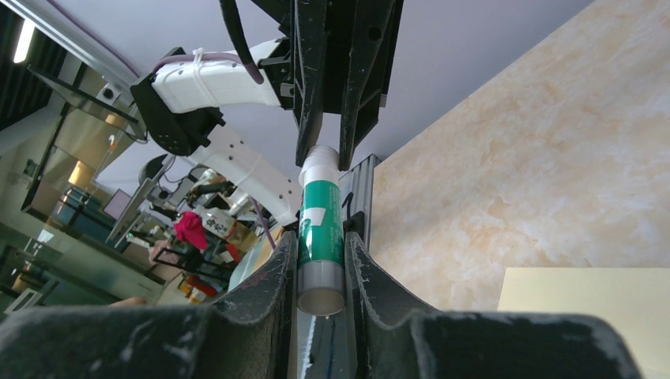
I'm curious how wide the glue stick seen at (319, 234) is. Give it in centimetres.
About 1.8 cm
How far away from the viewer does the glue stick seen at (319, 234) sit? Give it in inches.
About 5.4 in
